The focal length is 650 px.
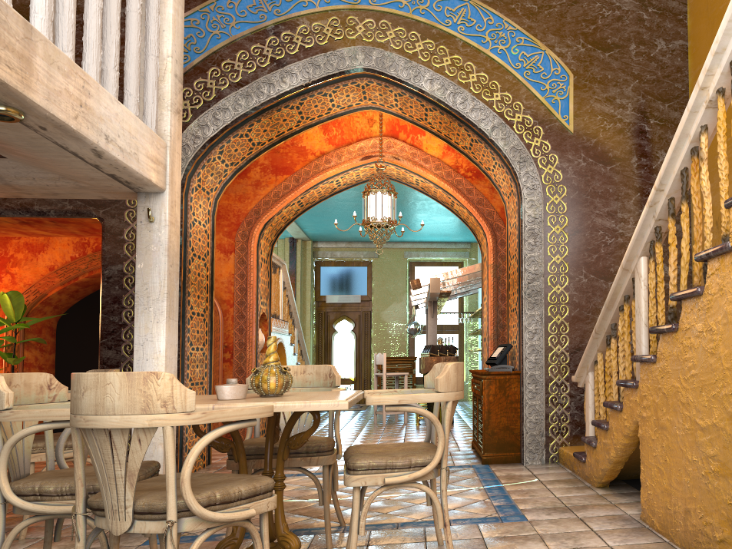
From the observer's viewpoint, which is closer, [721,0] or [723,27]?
[723,27]

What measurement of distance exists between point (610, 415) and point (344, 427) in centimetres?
755

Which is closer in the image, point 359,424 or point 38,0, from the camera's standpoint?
point 38,0

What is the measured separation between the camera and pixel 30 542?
501 centimetres

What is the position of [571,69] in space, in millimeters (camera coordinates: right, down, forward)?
(2321, -2395, 7478)

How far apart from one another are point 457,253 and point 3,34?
1536 cm

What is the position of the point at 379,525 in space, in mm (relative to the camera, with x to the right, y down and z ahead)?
(118, 1807, 4698)

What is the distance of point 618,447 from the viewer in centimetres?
483

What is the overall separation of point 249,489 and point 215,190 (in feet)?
19.6

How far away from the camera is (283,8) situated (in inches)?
306

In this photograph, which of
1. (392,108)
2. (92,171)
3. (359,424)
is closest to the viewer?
(92,171)

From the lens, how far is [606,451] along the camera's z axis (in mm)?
5118

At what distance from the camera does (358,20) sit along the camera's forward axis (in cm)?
770

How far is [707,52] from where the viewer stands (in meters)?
6.87

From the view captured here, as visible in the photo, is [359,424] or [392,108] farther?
[359,424]

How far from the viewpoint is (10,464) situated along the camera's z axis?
3548 mm

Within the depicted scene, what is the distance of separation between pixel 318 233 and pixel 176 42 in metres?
11.9

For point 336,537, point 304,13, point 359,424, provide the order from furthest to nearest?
point 359,424 > point 304,13 > point 336,537

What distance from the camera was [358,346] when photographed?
18.4m

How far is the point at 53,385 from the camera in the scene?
393 cm

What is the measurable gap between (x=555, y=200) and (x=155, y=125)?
4128mm

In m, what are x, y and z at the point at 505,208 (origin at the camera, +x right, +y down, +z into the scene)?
(1.77, -0.86, 8.38)

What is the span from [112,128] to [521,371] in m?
4.54
